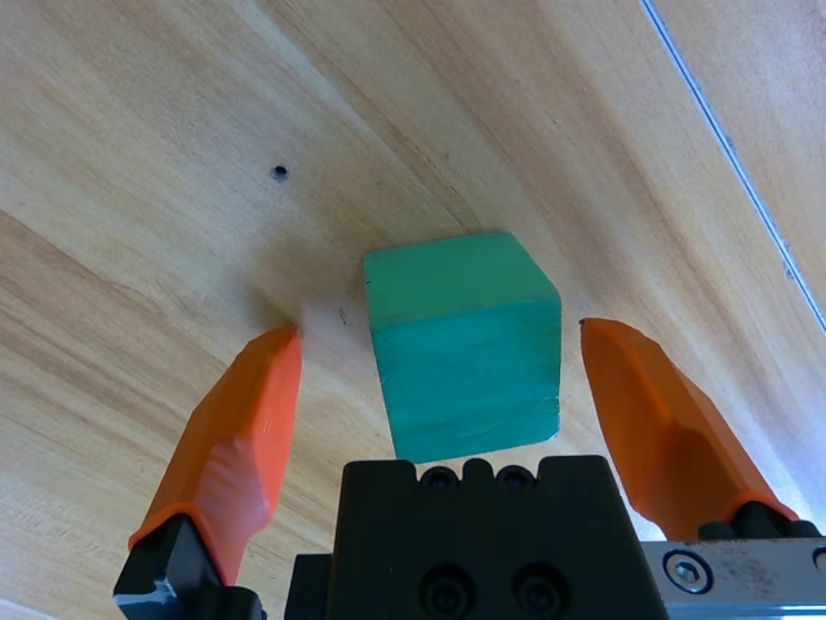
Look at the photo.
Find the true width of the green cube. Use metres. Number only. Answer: 0.040
